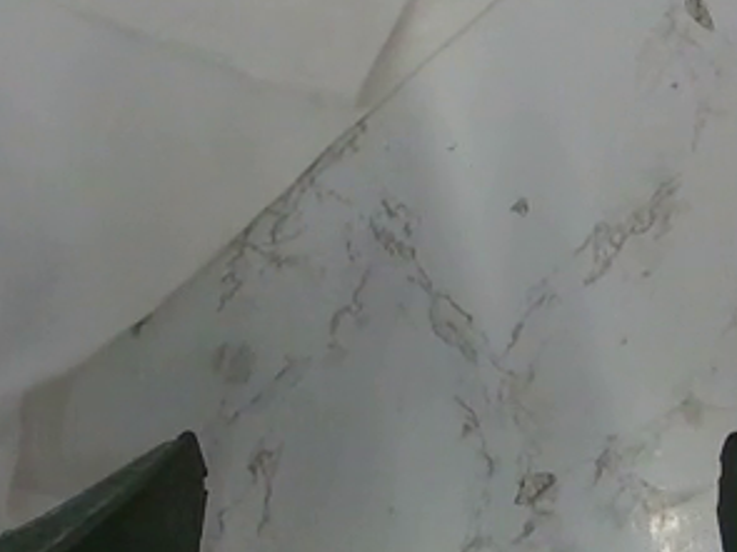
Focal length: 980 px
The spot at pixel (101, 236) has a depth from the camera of 307 mm.
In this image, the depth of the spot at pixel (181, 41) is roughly 314 mm.
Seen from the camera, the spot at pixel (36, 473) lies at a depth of 298 mm.
